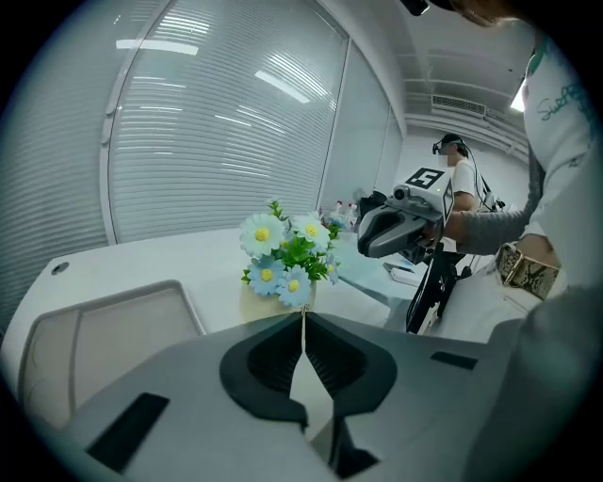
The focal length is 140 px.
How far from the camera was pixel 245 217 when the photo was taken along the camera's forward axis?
67.7cm

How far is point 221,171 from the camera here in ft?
1.69

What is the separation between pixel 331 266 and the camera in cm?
16.2

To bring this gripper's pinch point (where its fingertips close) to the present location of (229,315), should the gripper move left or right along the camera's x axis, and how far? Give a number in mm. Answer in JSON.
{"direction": "left", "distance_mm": 125}

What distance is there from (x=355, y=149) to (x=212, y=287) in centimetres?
139.4

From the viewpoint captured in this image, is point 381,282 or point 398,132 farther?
point 398,132

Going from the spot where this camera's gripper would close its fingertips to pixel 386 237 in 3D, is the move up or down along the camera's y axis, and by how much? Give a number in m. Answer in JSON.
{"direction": "up", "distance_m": 0.060}

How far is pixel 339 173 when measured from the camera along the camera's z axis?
104.9 centimetres

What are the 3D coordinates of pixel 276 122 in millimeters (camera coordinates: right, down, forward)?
(-122, -587, 568)

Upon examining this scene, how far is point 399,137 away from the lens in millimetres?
1786

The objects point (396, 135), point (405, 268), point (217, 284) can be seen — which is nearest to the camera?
point (217, 284)

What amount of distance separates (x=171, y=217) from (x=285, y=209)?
58.6 cm

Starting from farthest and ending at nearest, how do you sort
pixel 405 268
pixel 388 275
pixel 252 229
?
pixel 405 268 > pixel 388 275 > pixel 252 229

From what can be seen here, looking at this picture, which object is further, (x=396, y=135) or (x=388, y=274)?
(x=396, y=135)

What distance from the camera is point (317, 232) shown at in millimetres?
121

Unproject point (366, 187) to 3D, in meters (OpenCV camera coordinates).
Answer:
(0.759, -0.640, 1.508)

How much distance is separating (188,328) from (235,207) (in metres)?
0.57

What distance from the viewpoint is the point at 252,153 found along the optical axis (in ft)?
1.87

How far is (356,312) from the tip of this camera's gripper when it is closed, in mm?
211

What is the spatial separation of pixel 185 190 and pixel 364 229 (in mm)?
627

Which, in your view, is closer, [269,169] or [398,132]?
[269,169]

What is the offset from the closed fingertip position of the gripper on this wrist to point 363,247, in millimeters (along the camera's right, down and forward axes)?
(75, -48, 73)

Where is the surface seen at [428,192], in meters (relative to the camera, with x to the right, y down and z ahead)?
(0.185, -0.074, 0.161)

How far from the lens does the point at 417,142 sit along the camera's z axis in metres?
1.90

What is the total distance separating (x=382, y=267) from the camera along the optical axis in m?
0.60

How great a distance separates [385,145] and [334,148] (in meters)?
1.21

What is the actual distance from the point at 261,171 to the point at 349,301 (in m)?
0.66
